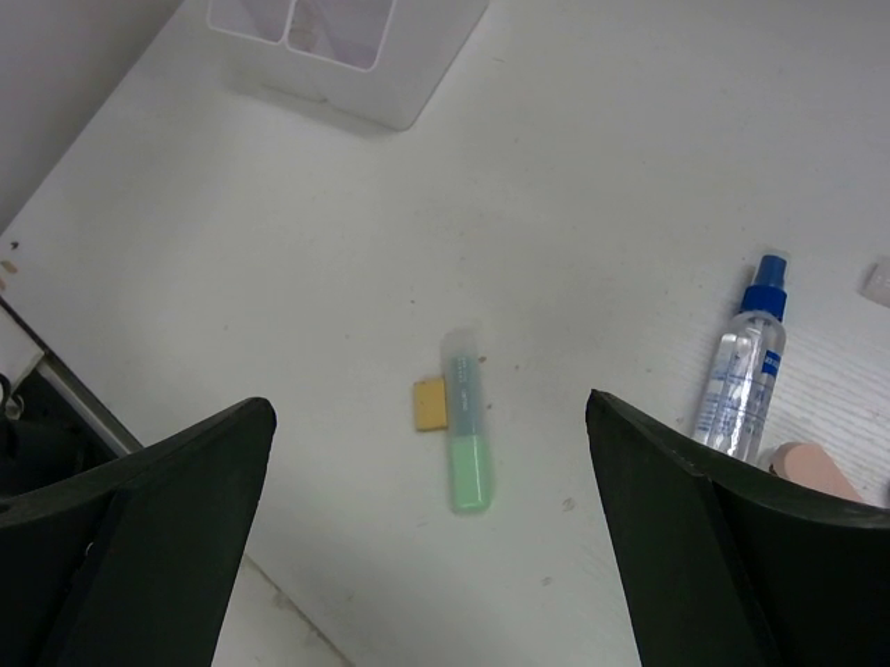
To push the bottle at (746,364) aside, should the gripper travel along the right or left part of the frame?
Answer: Right
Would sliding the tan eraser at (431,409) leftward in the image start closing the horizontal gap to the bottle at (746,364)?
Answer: No
